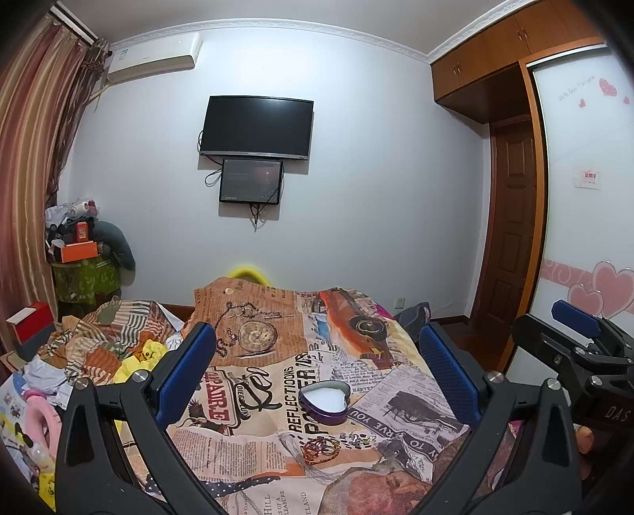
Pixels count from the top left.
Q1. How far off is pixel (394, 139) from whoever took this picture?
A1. Approximately 5 ft.

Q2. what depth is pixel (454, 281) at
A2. Approximately 7 ft.

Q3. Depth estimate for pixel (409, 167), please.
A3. Approximately 6 ft.

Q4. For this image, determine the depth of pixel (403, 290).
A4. Approximately 6 ft.

